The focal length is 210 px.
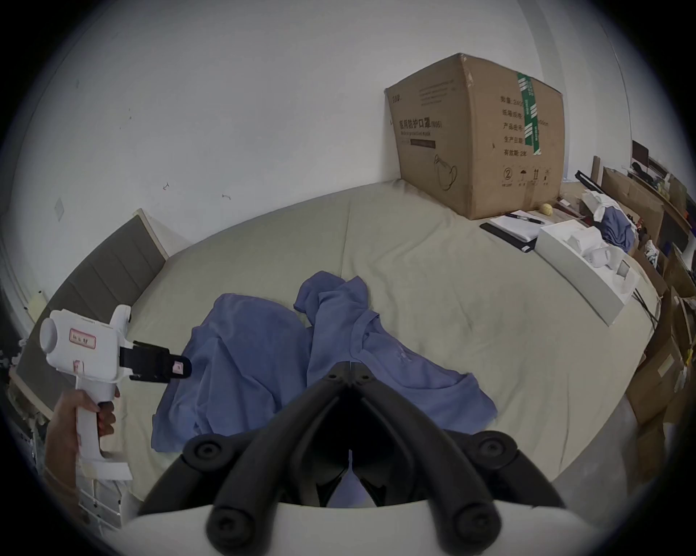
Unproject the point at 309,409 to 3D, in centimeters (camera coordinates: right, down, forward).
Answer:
(-1.5, 4.9, 6.7)

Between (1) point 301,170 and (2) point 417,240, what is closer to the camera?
(2) point 417,240

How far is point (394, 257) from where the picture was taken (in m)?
0.454

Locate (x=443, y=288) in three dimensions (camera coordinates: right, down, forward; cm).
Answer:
(17.7, 1.9, 35.3)

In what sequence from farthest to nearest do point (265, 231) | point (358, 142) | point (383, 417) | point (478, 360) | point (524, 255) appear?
point (358, 142), point (265, 231), point (524, 255), point (478, 360), point (383, 417)

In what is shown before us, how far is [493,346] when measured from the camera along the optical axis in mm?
244

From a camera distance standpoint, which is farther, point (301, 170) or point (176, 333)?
point (301, 170)

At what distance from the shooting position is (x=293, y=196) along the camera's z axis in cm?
98.0

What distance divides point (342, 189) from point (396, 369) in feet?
3.150

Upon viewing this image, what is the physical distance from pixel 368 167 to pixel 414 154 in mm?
273

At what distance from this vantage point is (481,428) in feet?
0.531

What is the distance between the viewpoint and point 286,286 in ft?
1.485

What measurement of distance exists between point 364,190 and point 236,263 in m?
0.646

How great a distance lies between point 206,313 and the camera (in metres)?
0.440

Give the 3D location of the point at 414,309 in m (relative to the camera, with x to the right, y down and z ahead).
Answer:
(0.112, 0.052, 0.331)

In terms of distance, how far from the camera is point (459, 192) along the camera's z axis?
0.544m

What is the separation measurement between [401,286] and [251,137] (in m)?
0.958

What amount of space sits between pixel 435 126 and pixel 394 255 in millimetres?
484

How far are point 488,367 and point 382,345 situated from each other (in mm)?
155

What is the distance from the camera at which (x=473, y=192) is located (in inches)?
19.11

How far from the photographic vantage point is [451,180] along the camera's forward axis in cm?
55.9

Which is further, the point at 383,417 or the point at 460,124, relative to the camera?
the point at 460,124

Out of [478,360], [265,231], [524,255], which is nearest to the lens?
[478,360]
